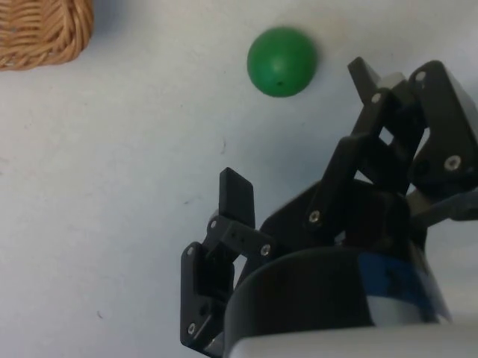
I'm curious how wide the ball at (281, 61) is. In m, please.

0.045 m

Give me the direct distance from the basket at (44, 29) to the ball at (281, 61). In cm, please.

13.5 cm

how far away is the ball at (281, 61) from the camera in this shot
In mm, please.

276 mm

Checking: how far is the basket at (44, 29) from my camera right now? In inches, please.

9.9 in

